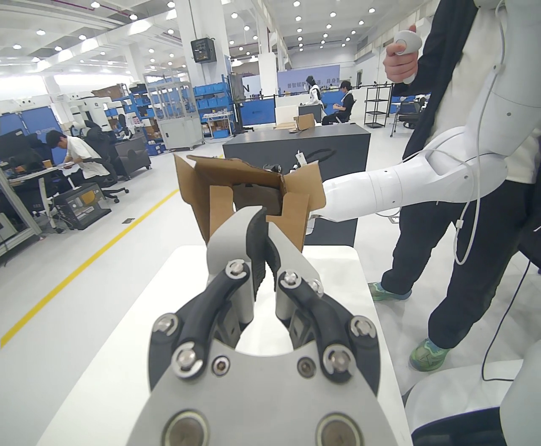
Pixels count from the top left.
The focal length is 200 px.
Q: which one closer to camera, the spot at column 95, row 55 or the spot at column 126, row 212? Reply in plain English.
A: In this photo, of the spot at column 95, row 55 and the spot at column 126, row 212, the one closer to the camera is the spot at column 126, row 212.
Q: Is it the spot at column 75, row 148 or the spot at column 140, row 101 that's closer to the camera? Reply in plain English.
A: Measured from the camera, the closer of the spot at column 75, row 148 and the spot at column 140, row 101 is the spot at column 75, row 148.
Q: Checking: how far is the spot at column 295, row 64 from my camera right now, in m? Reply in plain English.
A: Measured from the camera, the spot at column 295, row 64 is 6.10 m away.
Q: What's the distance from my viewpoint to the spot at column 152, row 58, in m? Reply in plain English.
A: Relative to the camera, the spot at column 152, row 58 sits at a depth of 5.47 m.
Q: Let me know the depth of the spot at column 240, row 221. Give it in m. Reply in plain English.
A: In camera coordinates, the spot at column 240, row 221 has a depth of 0.11 m.
